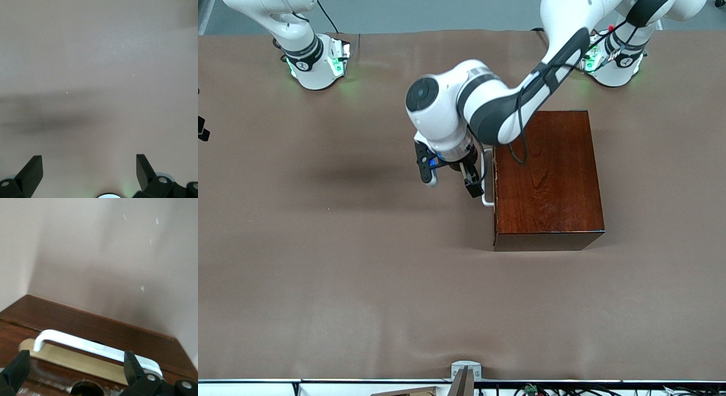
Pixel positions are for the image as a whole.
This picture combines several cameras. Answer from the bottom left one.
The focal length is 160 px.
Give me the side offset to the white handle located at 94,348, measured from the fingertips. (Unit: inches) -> 0.8 inches to the right.
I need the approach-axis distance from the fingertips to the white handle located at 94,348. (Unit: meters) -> I'd say 0.034 meters.
